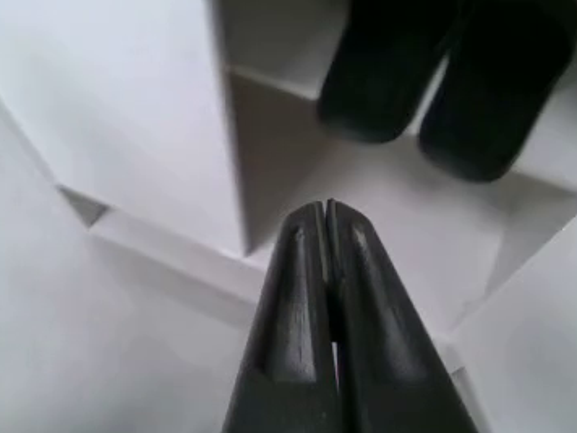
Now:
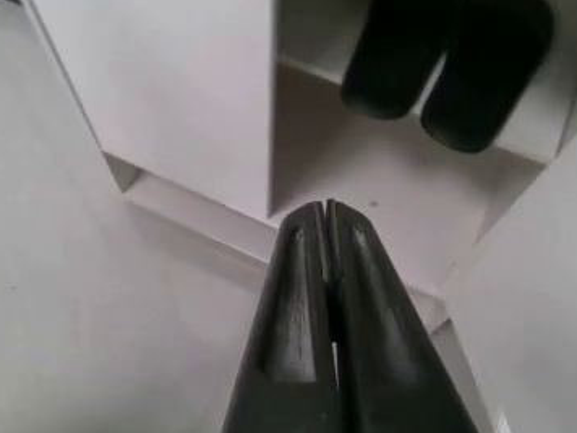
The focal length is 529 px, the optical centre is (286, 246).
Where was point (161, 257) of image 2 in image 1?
[133, 294]
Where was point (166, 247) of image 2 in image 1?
[138, 283]
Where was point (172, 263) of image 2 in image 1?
[146, 301]
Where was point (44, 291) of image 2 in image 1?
[4, 339]
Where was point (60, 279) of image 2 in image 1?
[22, 325]
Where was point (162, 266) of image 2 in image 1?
[135, 305]
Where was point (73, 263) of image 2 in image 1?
[36, 306]
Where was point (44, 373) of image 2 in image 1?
out of view
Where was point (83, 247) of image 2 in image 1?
[47, 287]
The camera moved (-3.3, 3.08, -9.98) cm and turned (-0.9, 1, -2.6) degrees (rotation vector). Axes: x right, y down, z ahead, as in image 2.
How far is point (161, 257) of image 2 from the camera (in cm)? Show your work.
In image 1: (133, 294)
Lens distortion: small
Without the rotation = (133, 294) rotated by (0.9, -1, 2.6) degrees = (121, 279)
Parallax in x = 121 - 161 = -40 px
Pixels from centre = 121 - 286 = -165 px
Depth = (focal length * move right - pixels from centre * move ahead) / parallax = (529 * (-3.3) - (-165) * (-9.98)) / (-40) = (-1745.7 - 1646.7) / (-40) = -3392.4 / (-40) = 84.8 cm
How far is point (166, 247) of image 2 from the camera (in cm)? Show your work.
In image 1: (138, 283)
Lens distortion: small
Without the rotation = (138, 283) rotated by (0.9, -1, 2.6) degrees = (127, 268)
Parallax in x = 127 - 166 = -39 px
Pixels from centre = 127 - 286 = -159 px
Depth = (focal length * move right - pixels from centre * move ahead) / parallax = (529 * (-3.3) - (-159) * (-9.98)) / (-39) = (-1745.7 - 1586.82) / (-39) = -3332.52 / (-39) = 85.4 cm
